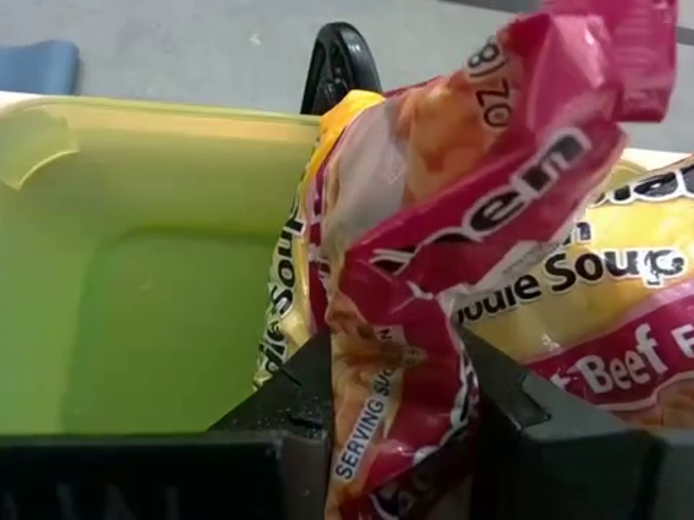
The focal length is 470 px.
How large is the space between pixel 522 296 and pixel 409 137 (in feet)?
0.150

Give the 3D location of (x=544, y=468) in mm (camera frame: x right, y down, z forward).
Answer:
(24, 25, 56)

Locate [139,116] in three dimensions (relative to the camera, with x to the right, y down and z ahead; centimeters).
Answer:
(-5.0, -3.5, 11.5)

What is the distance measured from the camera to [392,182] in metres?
0.066

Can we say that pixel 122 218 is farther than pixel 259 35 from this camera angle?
No

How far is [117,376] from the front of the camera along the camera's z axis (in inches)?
6.06

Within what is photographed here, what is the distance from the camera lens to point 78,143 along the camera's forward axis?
4.45 inches

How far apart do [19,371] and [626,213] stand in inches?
6.20

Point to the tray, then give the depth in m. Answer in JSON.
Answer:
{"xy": [83, 260], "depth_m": 0.159}

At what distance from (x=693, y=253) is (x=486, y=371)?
5.0cm

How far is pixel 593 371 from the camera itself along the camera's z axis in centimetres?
8.9

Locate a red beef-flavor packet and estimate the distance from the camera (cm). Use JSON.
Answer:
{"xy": [474, 217], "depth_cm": 5.9}

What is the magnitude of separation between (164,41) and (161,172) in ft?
4.048

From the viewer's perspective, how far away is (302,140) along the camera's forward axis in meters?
0.126

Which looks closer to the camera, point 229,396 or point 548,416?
point 548,416

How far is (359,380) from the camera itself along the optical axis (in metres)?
0.071

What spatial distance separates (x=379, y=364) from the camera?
7.0 cm

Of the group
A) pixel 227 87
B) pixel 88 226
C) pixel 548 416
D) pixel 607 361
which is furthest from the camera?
pixel 227 87

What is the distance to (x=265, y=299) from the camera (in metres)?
0.169
